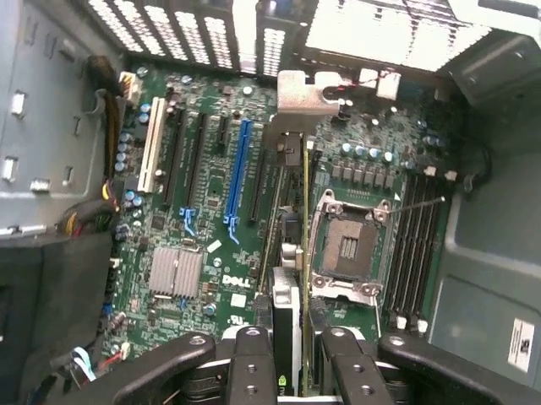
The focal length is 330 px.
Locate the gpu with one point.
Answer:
(304, 253)

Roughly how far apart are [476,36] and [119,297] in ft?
1.17

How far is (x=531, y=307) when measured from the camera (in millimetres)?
216

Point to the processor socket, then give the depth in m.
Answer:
[346, 245], 0.317 m

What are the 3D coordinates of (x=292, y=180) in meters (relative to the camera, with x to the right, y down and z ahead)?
(0.021, -0.024, 0.314)

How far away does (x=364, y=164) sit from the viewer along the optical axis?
31.8cm

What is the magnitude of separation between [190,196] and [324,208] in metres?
0.12

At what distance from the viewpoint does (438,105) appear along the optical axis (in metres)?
0.32

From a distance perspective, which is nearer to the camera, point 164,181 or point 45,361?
point 45,361

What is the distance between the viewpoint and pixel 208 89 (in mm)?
313

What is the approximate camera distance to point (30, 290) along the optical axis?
7.68 inches

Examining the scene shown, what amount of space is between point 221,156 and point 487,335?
26.3 centimetres

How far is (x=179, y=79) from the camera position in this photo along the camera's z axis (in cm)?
31.1

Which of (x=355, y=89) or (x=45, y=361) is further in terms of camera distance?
(x=355, y=89)

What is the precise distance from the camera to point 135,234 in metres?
0.31

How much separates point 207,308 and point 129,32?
0.24m

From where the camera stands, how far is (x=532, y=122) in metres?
0.24

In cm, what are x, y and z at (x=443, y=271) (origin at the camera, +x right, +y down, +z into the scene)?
(16.6, 6.2, 31.6)

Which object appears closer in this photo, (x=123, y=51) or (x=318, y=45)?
(x=318, y=45)
